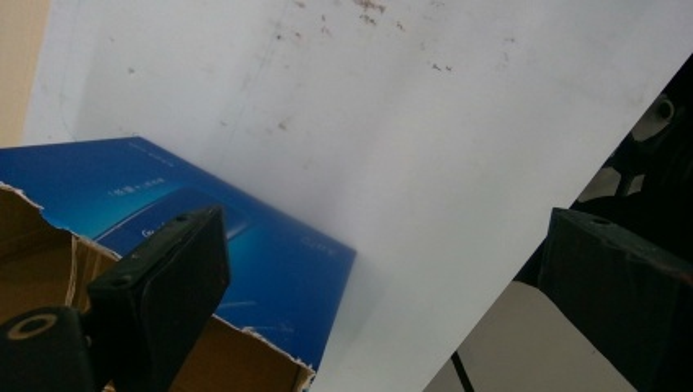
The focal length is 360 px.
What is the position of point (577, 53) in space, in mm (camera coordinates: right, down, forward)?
(183, -112, 276)

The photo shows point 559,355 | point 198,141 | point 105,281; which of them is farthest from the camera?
point 559,355

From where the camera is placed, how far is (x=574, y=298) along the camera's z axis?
82mm

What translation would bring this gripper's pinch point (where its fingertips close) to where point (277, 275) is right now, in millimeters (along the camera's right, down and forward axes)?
(-59, 50, 139)

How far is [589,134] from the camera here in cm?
29.0

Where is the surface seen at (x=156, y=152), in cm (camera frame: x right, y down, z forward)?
(-17.8, -4.0, 33.1)

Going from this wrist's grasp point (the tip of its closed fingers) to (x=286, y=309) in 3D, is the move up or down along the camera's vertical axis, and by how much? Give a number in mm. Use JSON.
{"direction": "down", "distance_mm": 66}

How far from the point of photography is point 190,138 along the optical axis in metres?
0.34

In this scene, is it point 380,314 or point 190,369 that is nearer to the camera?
point 190,369

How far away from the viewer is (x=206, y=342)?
0.29 m

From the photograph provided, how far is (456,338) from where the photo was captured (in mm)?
353

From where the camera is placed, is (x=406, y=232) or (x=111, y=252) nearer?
(x=111, y=252)

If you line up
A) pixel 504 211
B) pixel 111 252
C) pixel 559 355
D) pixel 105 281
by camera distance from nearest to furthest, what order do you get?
pixel 105 281 → pixel 111 252 → pixel 504 211 → pixel 559 355

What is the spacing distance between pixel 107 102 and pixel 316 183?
22.2 cm

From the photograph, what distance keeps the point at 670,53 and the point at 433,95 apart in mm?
177

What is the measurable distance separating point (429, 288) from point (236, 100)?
255 mm

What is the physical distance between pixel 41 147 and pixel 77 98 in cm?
12.7

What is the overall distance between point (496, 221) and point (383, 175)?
0.11 meters

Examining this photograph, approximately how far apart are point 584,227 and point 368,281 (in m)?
0.28

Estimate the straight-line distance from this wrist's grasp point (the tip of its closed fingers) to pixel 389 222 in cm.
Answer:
22.3

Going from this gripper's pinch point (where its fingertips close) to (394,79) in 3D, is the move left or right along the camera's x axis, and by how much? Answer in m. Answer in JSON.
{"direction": "right", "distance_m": 0.031}

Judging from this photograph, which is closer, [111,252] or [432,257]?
[111,252]

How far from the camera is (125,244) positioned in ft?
0.68

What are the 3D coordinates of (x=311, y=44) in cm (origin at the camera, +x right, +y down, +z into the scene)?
(-2.9, -13.0, 30.3)

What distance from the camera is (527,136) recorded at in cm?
29.7

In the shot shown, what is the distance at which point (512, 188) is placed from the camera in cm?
30.9

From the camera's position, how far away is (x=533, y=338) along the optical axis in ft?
3.47
